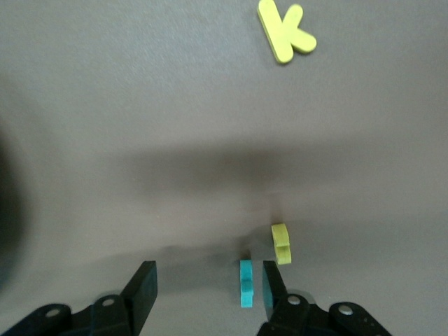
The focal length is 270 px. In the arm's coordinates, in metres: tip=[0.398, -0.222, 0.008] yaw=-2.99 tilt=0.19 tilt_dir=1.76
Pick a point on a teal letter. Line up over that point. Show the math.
Teal letter: pixel (245, 284)
Going straight down, the gripper lands at: (210, 257)
Error right in the image: about 0.023 m
Error up in the image: about -0.016 m
Image right, in the arm's axes = (cos(yaw), sin(yaw)) = (cos(-2.99), sin(-2.99)) = (-0.989, -0.151)
Image up, in the arm's axes = (-sin(yaw), cos(yaw)) = (0.151, -0.989)
Move = error right * image right + error up * image up = 0.023 * (-0.989, -0.151) + (-0.016) * (0.151, -0.989) = (-0.025, 0.012) m
New position = tip + move = (0.398, -0.222) + (-0.025, 0.012) = (0.373, -0.210) m
Distance to move = sqrt((-0.025)^2 + 0.012^2) = 0.028 m
Lined up already (within 0.02 m)? 0.028 >= 0.02, so no
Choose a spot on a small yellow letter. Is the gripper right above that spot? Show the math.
Small yellow letter: pixel (280, 243)
Going straight down, the gripper lands at: (210, 257)
Error right in the image: about 0.043 m
Error up in the image: about 0.018 m
Image right, in the arm's axes = (cos(yaw), sin(yaw)) = (cos(-2.99), sin(-2.99)) = (-0.989, -0.151)
Image up, in the arm's axes = (-sin(yaw), cos(yaw)) = (0.151, -0.989)
Move = error right * image right + error up * image up = 0.043 * (-0.989, -0.151) + 0.018 * (0.151, -0.989) = (-0.040, -0.024) m
New position = tip + move = (0.398, -0.222) + (-0.040, -0.024) = (0.358, -0.246) m
Distance to move = sqrt((-0.040)^2 + (-0.024)^2) = 0.047 m
Lined up (within 0.02 m)? 0.047 >= 0.02, so no
